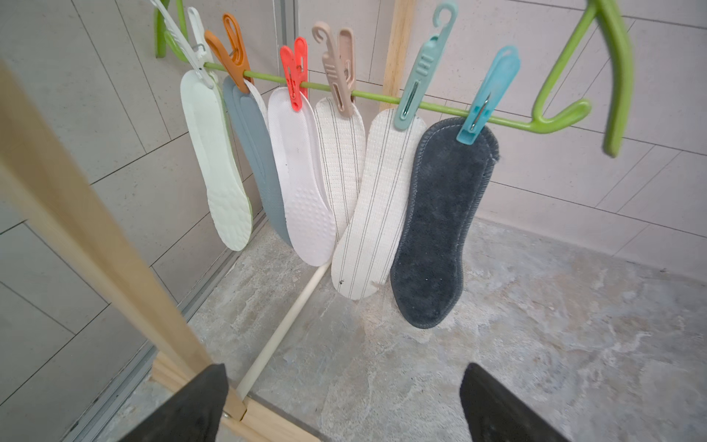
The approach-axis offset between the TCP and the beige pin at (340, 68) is 14.0 centimeters.
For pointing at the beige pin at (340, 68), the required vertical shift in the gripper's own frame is up.
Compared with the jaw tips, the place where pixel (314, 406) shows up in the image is lower.
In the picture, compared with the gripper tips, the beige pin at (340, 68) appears higher.
